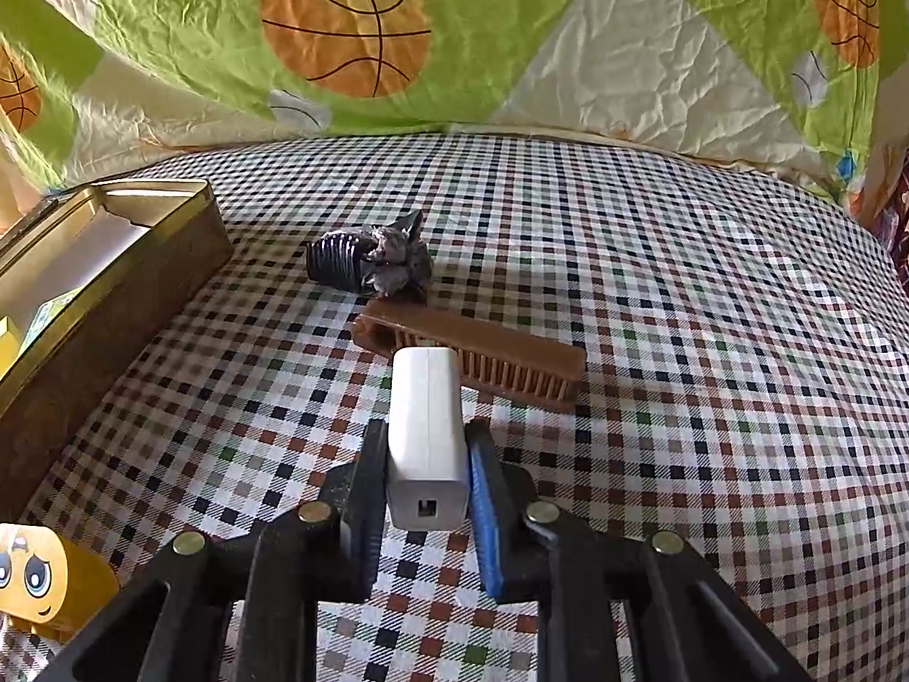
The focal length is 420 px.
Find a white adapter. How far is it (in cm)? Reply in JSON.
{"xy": [426, 421], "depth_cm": 10.8}
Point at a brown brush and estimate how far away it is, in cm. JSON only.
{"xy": [508, 356], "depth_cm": 15.1}
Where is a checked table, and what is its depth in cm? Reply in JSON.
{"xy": [691, 400], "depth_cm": 15.6}
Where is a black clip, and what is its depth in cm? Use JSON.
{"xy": [369, 258], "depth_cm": 16.3}
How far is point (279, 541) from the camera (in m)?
0.067
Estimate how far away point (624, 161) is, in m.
0.331
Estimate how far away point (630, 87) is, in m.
0.305
